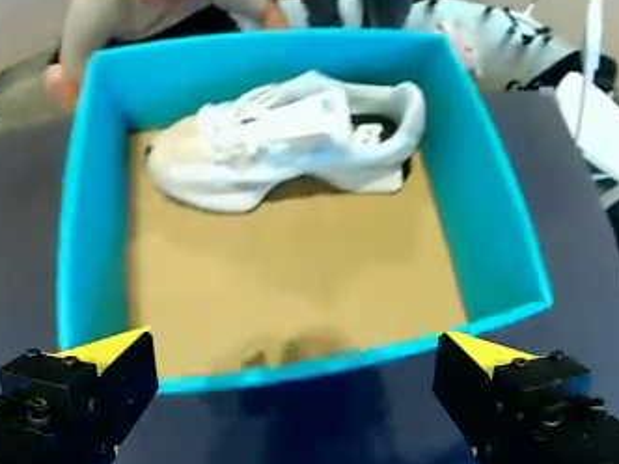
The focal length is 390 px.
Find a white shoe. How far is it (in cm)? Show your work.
Pixel: (314, 125)
Endpoints: (149, 159), (424, 123)
Apparent size = sqrt((424 - 149)^2 + (159 - 123)^2) = 277 px
Actual size ≈ 27.3 cm
Depth = focal length * actual size / apparent size = 390 * 27.3 / 277 = 38.4 cm
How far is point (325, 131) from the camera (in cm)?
33.3
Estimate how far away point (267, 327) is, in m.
0.37
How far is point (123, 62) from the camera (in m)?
0.35
